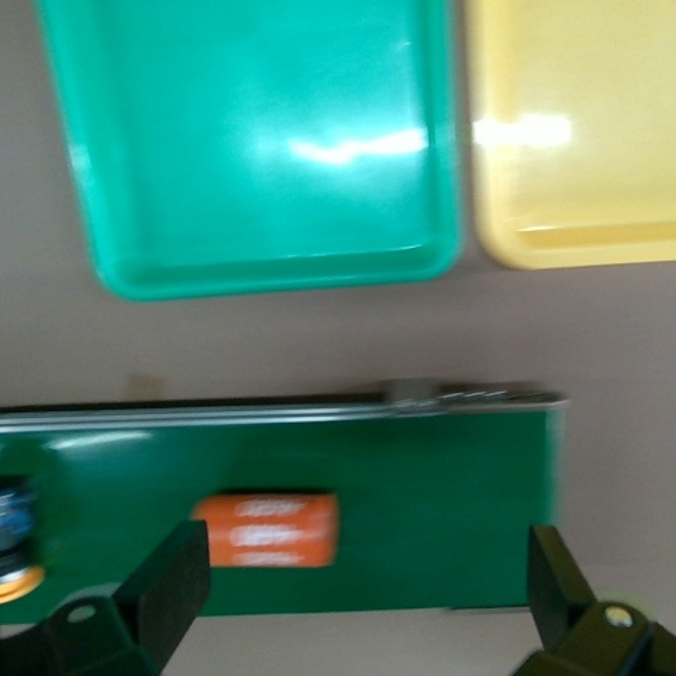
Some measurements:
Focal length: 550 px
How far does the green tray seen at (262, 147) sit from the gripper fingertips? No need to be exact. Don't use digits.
Thirty centimetres

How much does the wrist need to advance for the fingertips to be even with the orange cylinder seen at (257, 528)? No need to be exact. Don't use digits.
Seventeen centimetres

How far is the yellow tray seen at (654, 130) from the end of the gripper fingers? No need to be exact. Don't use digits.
Thirty-four centimetres

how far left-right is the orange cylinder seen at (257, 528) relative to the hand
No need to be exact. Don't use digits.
Eight centimetres to the left

